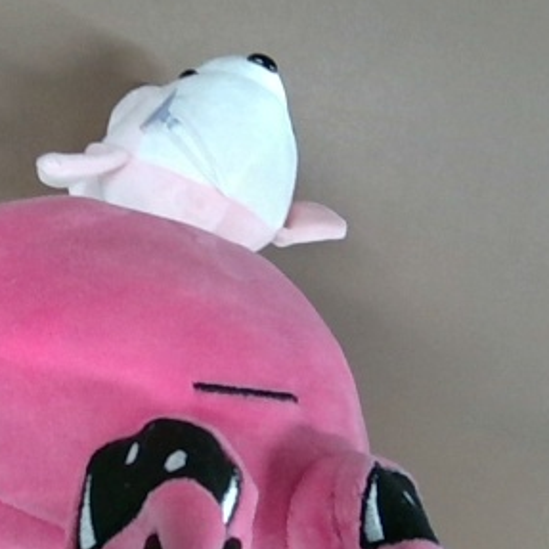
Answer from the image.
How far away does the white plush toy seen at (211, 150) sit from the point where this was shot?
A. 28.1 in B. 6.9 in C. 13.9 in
C
